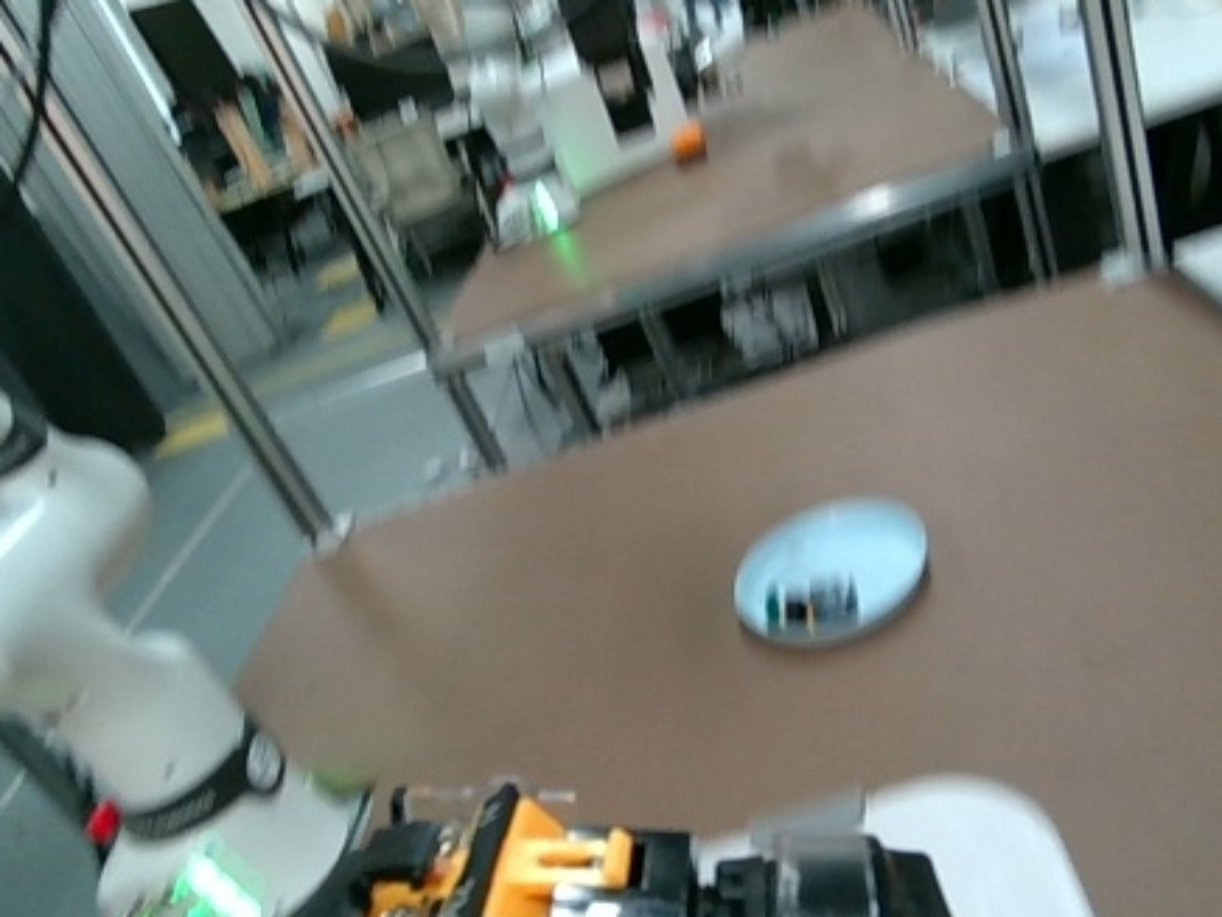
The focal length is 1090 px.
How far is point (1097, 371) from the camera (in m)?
1.161
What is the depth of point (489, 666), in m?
1.093
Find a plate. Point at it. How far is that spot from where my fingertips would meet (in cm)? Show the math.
Where the fingertips would meet: pixel (644, 901), depth ≈ 16.4 cm
Plate: pixel (825, 579), depth ≈ 98.8 cm
Forward = object depth - fingertip depth = 98.8 - 16.4 = 82.4 cm
Right of the fingertips ≈ 11.0 cm
Down from the fingertips ≈ 0.6 cm
Straight-line distance = √(forward² + right² + down²) = √(82.4² + 11.0² + 0.6²) = 83.1 cm
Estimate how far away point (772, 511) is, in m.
1.152
